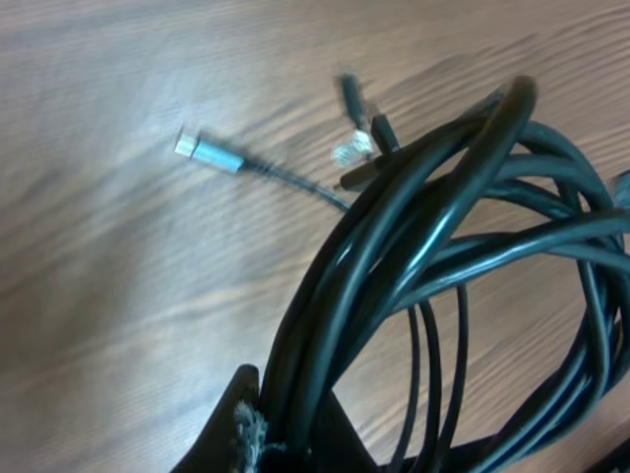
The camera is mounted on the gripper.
- foreground pick, the surface at <361, 321> vs the surface at <197, 202>: the surface at <361, 321>
- depth offset the surface at <461, 424> relative to the surface at <275, 193>: 97 mm
- shallower of the surface at <483, 149> and the surface at <554, 361>: the surface at <483, 149>
